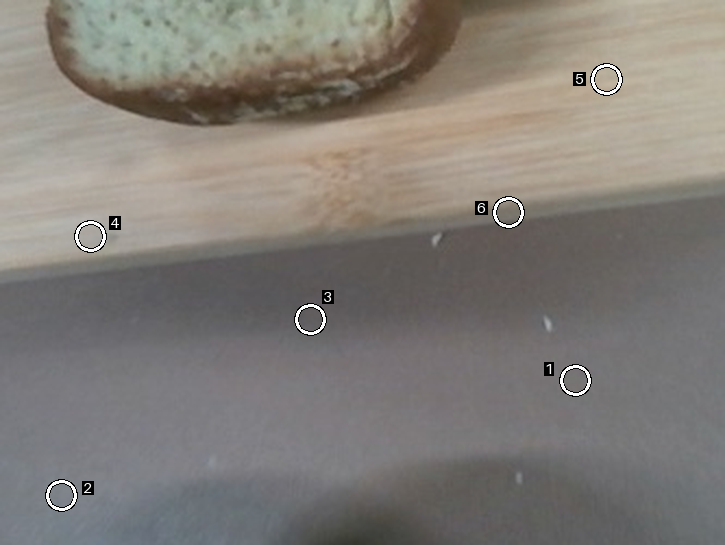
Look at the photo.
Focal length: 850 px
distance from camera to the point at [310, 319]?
0.196 m

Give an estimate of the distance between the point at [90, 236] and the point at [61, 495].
0.064 m

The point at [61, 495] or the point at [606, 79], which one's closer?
the point at [606, 79]

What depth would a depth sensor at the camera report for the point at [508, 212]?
0.181 m

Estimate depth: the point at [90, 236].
0.199 m

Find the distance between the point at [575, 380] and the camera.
0.180 m

